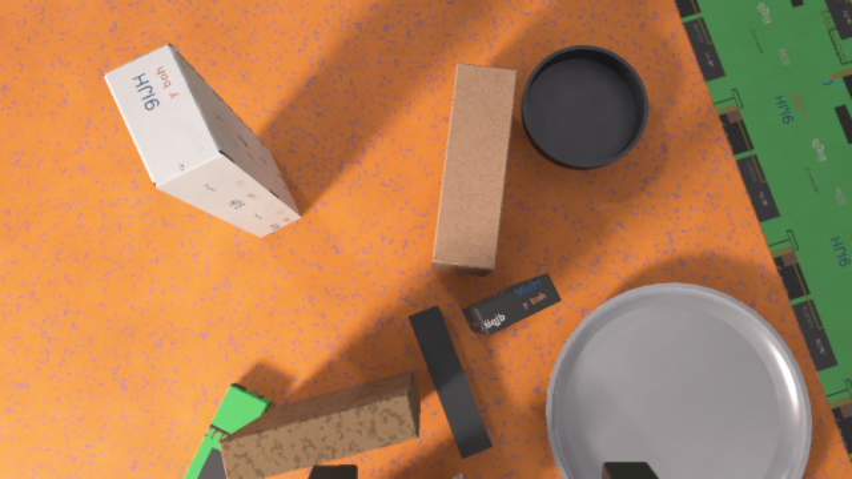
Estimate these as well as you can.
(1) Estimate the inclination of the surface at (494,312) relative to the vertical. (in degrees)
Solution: 90
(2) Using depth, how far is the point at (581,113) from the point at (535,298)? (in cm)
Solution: 14.3
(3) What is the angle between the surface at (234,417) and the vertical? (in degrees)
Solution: 90
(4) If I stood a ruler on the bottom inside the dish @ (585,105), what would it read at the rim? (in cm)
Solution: 1.1
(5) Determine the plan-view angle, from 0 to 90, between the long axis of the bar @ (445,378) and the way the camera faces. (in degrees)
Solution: 22
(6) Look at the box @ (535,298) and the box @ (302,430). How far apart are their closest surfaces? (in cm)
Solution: 3.8
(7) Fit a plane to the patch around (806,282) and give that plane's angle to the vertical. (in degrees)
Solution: 90
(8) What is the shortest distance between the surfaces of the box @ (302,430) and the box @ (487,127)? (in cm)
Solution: 5.5
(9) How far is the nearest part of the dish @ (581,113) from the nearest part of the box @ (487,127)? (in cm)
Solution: 0.8
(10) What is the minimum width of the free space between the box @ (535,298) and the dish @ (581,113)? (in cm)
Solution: 6.9
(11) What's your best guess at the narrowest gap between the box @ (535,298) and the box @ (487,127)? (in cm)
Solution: 1.1
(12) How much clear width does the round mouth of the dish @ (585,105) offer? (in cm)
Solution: 6.4
